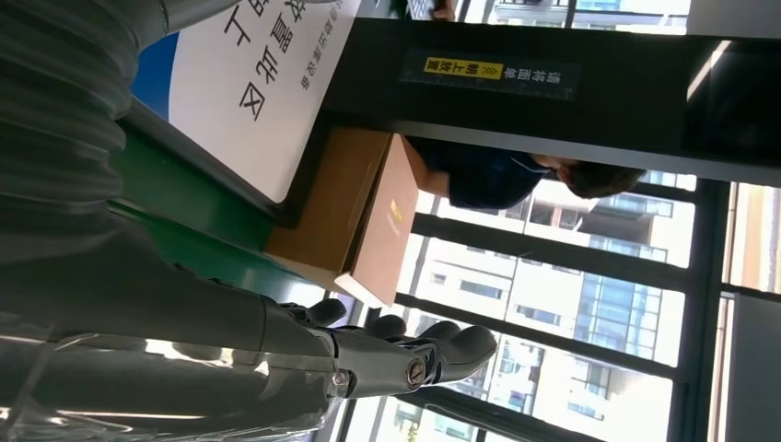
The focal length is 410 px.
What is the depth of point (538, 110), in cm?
43.9
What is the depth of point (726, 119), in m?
0.378
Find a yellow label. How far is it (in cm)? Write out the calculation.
Position in the image: (478, 69)
Edge pixels: (426, 64), (502, 72)
Size in pixels = sqrt((502 - 426)^2 + (72 - 64)^2) = 76 px
Physical size: about 9.0 cm
Distance = focal length * physical size / size in pixels = 410 * 9.0 / 76 = 48.6 cm
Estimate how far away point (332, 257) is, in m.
0.505
